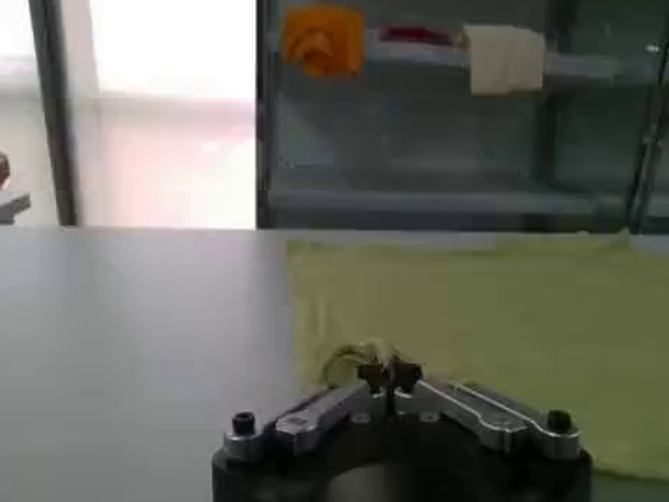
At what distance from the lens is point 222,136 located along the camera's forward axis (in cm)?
168.6

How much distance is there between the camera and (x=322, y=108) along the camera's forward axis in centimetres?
147.8

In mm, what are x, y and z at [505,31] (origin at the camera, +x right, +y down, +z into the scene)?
(413, -530, 1126)

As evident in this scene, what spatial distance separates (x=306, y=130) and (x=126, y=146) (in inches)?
26.20

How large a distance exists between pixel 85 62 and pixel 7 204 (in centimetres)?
109.8

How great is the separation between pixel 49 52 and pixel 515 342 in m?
1.759

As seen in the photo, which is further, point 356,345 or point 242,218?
point 242,218

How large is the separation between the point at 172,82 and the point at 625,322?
1.592m

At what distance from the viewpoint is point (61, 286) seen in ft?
1.448

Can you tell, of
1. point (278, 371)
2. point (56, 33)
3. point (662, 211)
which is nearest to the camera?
point (278, 371)

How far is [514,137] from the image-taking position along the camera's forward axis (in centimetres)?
157.6

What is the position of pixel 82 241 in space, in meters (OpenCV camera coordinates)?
(-0.290, -0.011, 0.561)

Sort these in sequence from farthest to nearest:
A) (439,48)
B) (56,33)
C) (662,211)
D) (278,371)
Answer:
(56,33) > (662,211) > (439,48) > (278,371)

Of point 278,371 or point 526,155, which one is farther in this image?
point 526,155

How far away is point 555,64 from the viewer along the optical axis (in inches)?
46.32

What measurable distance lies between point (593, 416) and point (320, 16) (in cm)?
101.5

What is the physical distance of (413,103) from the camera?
1501mm

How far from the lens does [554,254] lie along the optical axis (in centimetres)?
59.0

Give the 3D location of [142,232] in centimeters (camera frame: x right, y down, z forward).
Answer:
(-23.8, -2.2, 60.2)

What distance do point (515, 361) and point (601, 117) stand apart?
1.468 m

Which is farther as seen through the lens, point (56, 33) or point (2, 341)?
point (56, 33)

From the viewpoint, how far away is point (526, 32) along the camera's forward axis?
3.720 feet

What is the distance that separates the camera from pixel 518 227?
1.647 metres
